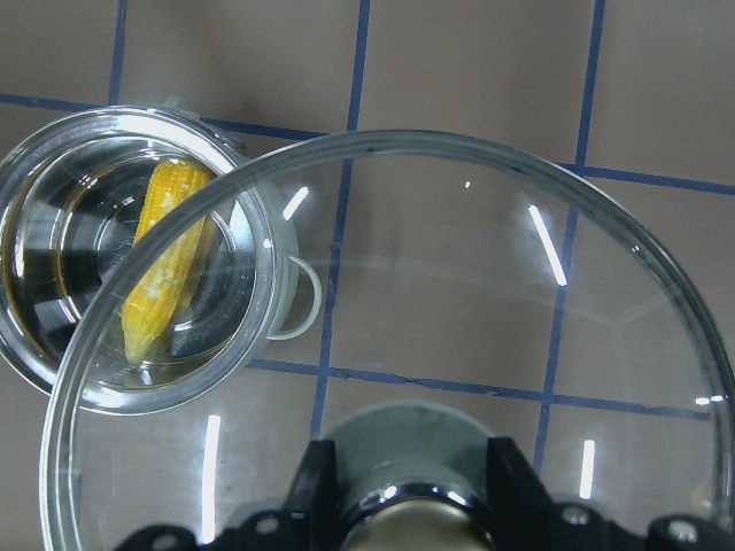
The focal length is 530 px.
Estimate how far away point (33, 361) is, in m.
0.421
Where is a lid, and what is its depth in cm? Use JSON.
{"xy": [496, 293], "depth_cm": 55.1}
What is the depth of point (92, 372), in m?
0.189
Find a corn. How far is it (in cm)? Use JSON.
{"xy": [149, 309], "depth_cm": 46.5}
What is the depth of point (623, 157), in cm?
54.4
